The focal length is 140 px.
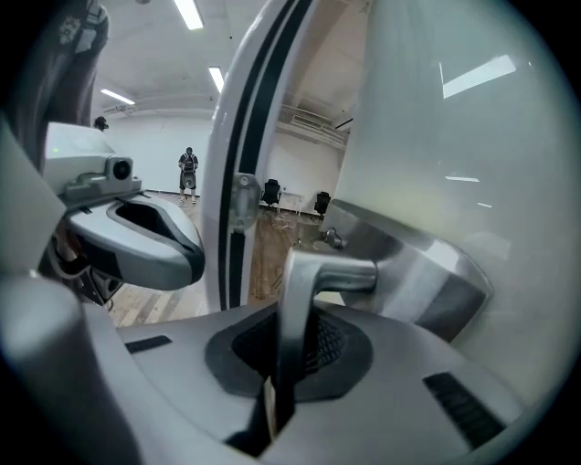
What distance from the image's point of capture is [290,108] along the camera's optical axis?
3.317 meters

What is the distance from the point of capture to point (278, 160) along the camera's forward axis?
4451 mm

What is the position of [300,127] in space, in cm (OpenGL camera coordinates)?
(30.7, 337.1, -375.8)

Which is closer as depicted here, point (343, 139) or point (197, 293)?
point (197, 293)

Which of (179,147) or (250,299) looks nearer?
(250,299)

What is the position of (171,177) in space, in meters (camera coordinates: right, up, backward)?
(-4.189, 1.896, -3.737)

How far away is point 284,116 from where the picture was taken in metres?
3.602

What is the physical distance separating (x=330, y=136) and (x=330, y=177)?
1.515 metres

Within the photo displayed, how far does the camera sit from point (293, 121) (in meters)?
3.506

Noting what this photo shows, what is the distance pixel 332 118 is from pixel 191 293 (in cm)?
530.4

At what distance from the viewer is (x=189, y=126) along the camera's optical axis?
330.4 centimetres

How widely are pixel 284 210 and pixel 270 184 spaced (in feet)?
3.674

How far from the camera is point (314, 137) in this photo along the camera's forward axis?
3.988 meters

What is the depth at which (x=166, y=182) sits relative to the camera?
12.287 feet

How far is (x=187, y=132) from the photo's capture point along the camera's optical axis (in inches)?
132.45

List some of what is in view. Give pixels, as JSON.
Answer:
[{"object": "metal lever handle", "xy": [304, 282]}, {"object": "lock box", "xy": [427, 265]}]

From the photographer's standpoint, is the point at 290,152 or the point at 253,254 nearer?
the point at 253,254

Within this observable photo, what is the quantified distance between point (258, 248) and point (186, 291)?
135.3 cm
